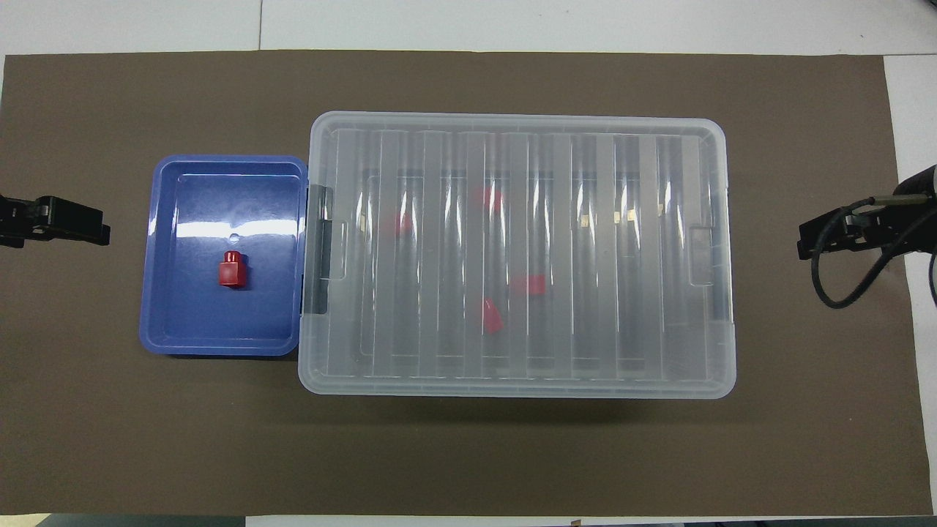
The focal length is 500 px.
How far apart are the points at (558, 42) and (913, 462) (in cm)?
91.6
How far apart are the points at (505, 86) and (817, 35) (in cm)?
57.6
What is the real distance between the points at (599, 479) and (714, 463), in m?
0.19
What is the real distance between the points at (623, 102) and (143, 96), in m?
0.85
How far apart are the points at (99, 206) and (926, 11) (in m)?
1.52
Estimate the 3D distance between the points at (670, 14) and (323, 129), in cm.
66.5
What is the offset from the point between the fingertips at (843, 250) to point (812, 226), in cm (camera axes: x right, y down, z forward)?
-7.5, -2.2, -6.0
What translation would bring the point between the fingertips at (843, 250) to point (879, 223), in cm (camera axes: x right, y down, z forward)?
-4.1, -2.2, -9.8
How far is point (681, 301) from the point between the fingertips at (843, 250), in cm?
18.8
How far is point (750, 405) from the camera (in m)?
0.83
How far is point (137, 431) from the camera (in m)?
0.82
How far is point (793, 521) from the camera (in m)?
0.80
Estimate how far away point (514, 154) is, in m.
0.70
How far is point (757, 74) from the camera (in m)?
0.89
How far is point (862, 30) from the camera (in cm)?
91.4
